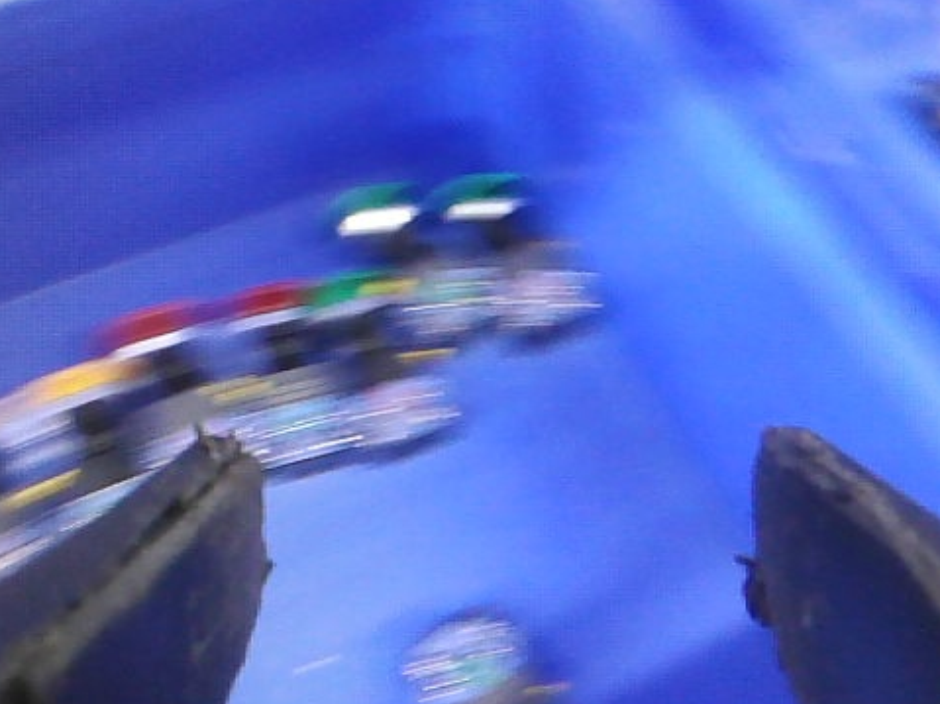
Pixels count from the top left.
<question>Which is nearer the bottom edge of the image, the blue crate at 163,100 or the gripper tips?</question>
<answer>the gripper tips</answer>
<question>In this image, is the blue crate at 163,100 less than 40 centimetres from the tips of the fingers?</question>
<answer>yes</answer>
